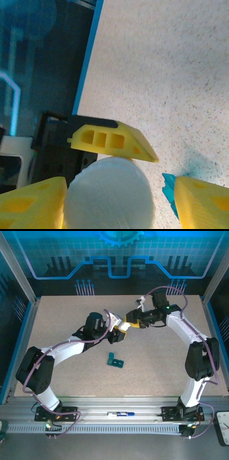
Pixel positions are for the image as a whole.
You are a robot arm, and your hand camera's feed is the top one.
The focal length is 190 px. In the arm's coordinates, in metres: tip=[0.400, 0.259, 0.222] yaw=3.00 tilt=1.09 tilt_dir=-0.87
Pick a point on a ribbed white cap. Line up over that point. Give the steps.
Ribbed white cap: at (110, 195)
Where the gripper would land: (120, 185)
Offset right in the picture ≈ 0.009 m, after correcting for the viewing angle (in raw pixels, the point is left of the landing spot)
Offset up in the picture ≈ -0.002 m
Picture right, in the arm's axes = (cos(yaw), sin(yaw)) = (cos(3.00), sin(3.00)) = (-0.990, 0.141)
Picture up, in the arm's axes = (-sin(yaw), cos(yaw)) = (-0.141, -0.990)
Move = offset right · picture right + offset up · picture up = 0.009 · (-0.990, 0.141) + (-0.002) · (-0.141, -0.990) = (-0.009, 0.003) m
Target = tip + move = (0.400, 0.259) + (-0.009, 0.003) = (0.391, 0.262) m
Distance to move = √((-0.009)² + 0.003²) = 0.009 m
Lined up before moving (within 0.02 m)? 0.009 < 0.02, so yes
